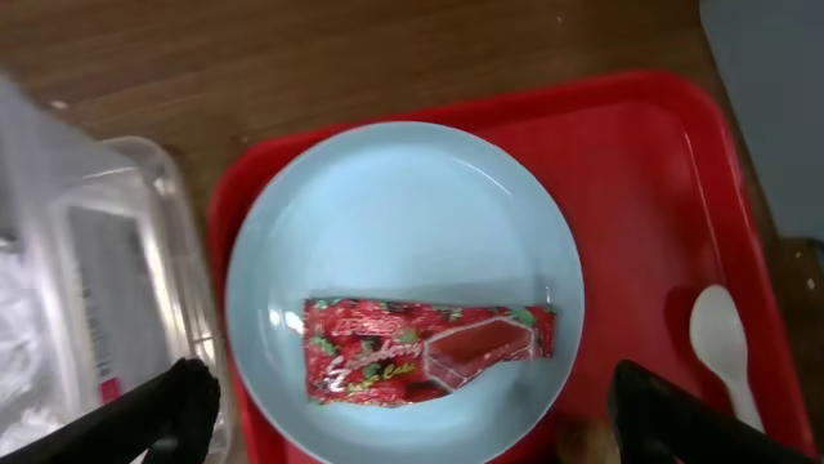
forward gap from the jaw tips along the approach axis to the pale blue plate located at (412, 213) (inches): 5.9
lateral correction for the red serving tray located at (625, 155): right
the red snack wrapper located at (431, 348) lateral displacement from the gripper axis (inches; use signs: + is right): 0.4
axial distance tip to the red serving tray located at (625, 155) (inches): 7.0
